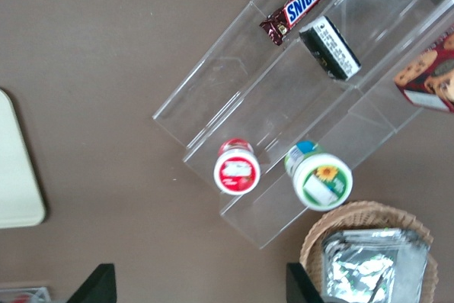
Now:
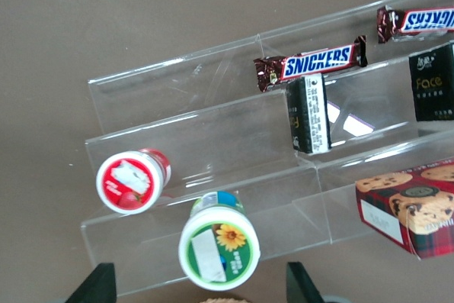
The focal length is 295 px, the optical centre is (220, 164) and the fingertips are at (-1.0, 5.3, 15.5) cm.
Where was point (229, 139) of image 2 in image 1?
[279, 100]
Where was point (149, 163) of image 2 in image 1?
[242, 153]
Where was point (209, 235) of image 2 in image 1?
[313, 179]
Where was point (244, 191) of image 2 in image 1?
[313, 132]
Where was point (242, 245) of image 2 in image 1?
[337, 173]
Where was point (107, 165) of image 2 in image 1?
[217, 170]
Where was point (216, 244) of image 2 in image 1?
[320, 182]
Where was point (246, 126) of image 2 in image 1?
[285, 83]
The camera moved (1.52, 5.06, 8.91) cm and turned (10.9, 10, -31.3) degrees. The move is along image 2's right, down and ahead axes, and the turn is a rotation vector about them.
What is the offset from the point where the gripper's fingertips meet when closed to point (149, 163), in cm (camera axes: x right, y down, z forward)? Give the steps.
Match in image 1: (242, 153)
Lens distortion: small
Without the rotation = (242, 153) rotated by (-10.9, -10, 31.3) degrees = (180, 206)
Shift in y = 206 - 163 = 43 px
Pixels from centre = 206 - 164 = 42 px
Depth = (focal length * move down - pixels from centre * move ahead) / shift = (295 * 5.06 - 42 * 8.91) / 43 = (1492.7 - 374.22) / 43 = 1118.48 / 43 = 26.0 cm
Right of the camera = (x - centre x) * depth / focal length = (149 - 220) * 26.0 / 295 = -6.3 cm
Down from the camera = (y - centre y) * depth / focal length = (163 - 164) * 26.0 / 295 = -0.1 cm
Offset = (right, down, depth) - fingertips = (-6.3, -0.1, 26.0) - (-1.0, 5.3, 15.5) = (-5.3, -5.4, 10.5) cm
Between the fingers? no
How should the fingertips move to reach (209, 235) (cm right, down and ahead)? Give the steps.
Match in image 1: (313, 179)
Lens distortion: small
Without the rotation = (313, 179) rotated by (-10.9, -10, 31.3) degrees = (227, 266)
Shift in y = 266 - 235 = 31 px
Pixels from centre = 266 - 164 = 102 px
Depth = (focal length * move down - pixels from centre * move ahead) / shift = (295 * 5.06 - 102 * 8.91) / 31 = (1492.7 - 908.82) / 31 = 583.88 / 31 = 18.8 cm
Right of the camera = (x - centre x) * depth / focal length = (209 - 220) * 18.8 / 295 = -0.7 cm
Down from the camera = (y - centre y) * depth / focal length = (235 - 164) * 18.8 / 295 = 4.5 cm
Offset = (right, down, depth) - fingertips = (-0.7, 4.5, 18.8) - (-1.0, 5.3, 15.5) = (0.3, -0.8, 3.3) cm
Between the fingers? no
